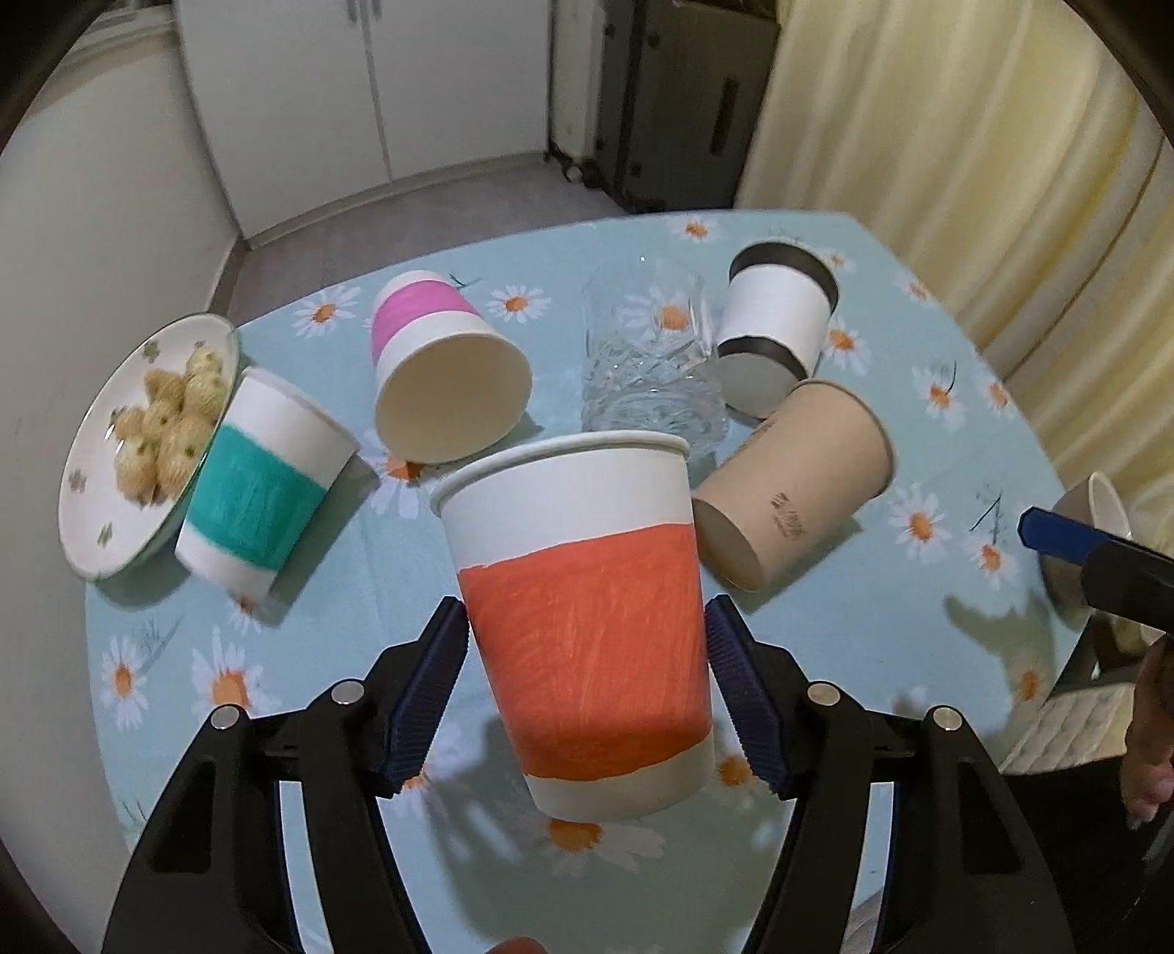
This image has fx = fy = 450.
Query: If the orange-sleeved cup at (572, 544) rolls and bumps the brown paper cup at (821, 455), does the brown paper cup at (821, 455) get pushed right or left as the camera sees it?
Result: right
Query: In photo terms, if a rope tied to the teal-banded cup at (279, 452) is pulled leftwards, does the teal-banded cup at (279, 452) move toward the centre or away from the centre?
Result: away from the centre
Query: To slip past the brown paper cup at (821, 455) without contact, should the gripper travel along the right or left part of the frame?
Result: left
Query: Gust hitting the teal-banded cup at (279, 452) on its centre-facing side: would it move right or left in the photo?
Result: left
